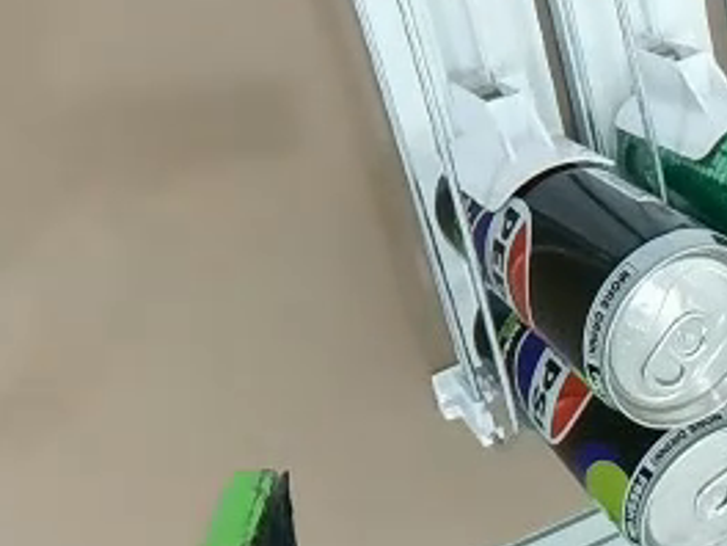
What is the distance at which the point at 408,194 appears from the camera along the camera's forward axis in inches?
14.96

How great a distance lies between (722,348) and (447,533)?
0.723 feet

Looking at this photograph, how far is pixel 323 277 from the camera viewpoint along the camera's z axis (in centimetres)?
38.4

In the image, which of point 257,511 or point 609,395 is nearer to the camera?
point 257,511

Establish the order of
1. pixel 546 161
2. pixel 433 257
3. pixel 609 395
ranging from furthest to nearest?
pixel 433 257 → pixel 546 161 → pixel 609 395

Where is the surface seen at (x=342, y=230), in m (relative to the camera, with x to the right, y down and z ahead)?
(-0.008, -0.016, 0.379)

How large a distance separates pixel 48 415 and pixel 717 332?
0.251 m

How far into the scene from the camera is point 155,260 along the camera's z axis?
36.5cm

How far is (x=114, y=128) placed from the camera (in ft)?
1.124

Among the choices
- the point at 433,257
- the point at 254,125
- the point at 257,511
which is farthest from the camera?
the point at 433,257

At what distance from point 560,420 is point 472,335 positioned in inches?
3.31

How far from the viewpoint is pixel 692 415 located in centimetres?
26.4

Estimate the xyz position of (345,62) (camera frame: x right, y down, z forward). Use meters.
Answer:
(-0.007, -0.076, 0.356)

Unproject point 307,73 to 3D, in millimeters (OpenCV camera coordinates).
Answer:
(-21, -71, 353)

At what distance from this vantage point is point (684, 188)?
337mm

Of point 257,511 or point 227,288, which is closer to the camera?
point 257,511

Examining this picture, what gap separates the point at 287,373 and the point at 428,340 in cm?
5.9

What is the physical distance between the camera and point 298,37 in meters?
0.348

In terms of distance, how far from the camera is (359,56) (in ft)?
1.167

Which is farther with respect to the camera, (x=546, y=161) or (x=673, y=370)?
(x=546, y=161)

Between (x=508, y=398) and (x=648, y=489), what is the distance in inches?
3.86

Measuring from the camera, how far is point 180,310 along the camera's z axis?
14.74 inches

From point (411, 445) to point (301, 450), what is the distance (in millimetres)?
48
